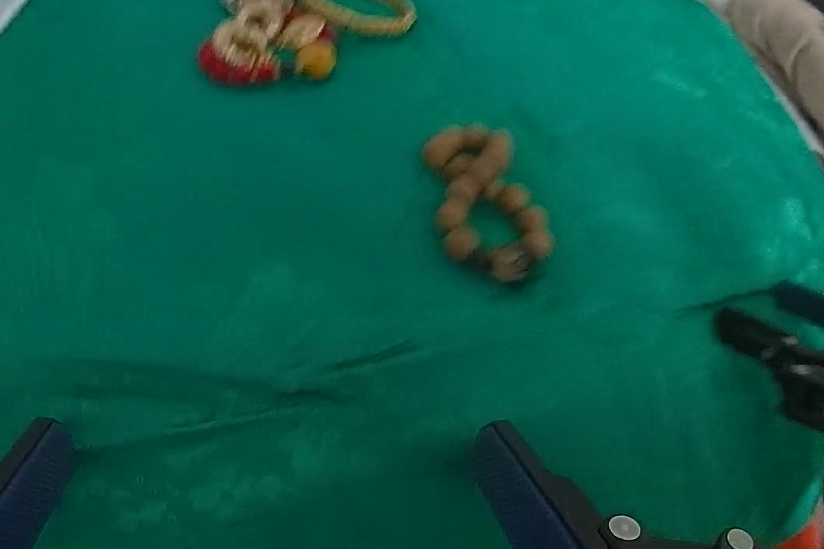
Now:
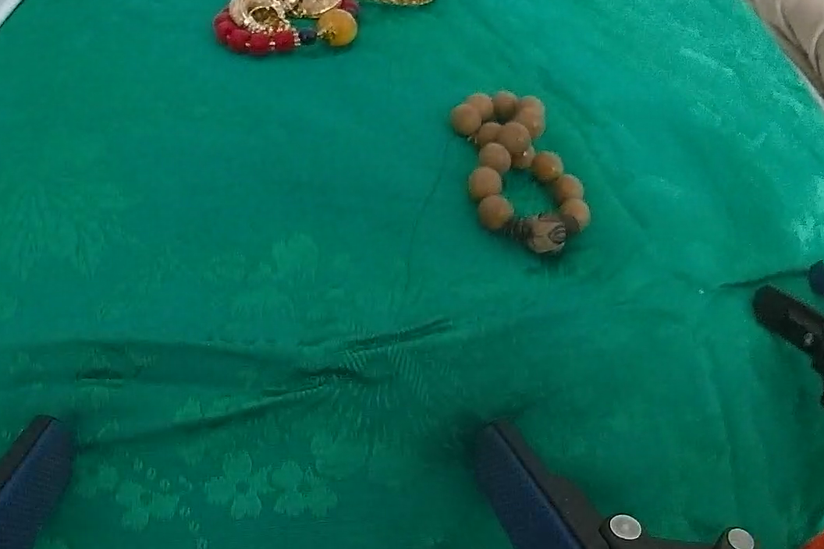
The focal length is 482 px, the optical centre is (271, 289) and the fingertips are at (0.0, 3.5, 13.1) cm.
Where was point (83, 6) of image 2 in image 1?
[70, 29]
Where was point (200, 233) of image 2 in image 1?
[185, 262]
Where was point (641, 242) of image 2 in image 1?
[602, 269]
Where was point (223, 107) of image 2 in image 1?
[206, 141]
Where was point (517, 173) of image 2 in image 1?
[483, 206]
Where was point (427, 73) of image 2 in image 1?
[402, 105]
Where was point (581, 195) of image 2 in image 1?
[546, 225]
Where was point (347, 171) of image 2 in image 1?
[322, 206]
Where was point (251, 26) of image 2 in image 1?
[233, 58]
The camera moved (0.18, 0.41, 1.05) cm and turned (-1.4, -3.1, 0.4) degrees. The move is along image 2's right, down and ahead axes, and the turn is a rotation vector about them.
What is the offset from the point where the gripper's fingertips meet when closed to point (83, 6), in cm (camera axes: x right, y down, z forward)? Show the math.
Same point in image 1: (70, 29)
Lens distortion: too large to triangulate
Estimated depth ≈ 21.6 cm
Right of the camera ≈ -10.3 cm
Down from the camera ≈ -15.5 cm
Offset = (right, down, depth) − fingertips = (-10.3, -15.5, 21.6) − (0.0, 3.5, 13.1) = (-10.3, -19.0, 8.5) cm
Is that point where the fingertips would close? no
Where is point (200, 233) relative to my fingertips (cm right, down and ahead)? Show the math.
Same point in image 1: (185, 262)
Lens distortion: small
With the camera's turn undone = (185, 262) rotated by (1.4, 3.1, -0.4) degrees = (211, 251)
Disparity in y = 251 − 233 = 18 px
Pixels from centre = 251 − 289 = -38 px
Depth = (focal length × move down − pixels from centre × move ahead) ÷ disparity = (482 × 0.41 − (-38) × 1.05) ÷ 18 = (197.62 − (-39.9)) ÷ 18 = 237.52 ÷ 18 = 13.2 cm
Right of the camera = (x − centre x) × depth ÷ focal length = (200 − 271) × 13.2 ÷ 482 = -1.9 cm
Down from the camera = (y − centre y) × depth ÷ focal length = (233 − 289) × 13.2 ÷ 482 = -1.5 cm
Offset = (right, down, depth) − fingertips = (-1.9, -1.5, 13.2) − (0.0, 3.5, 13.1) = (-1.9, -5.0, 0.1) cm
Is that point where the fingertips would close? no
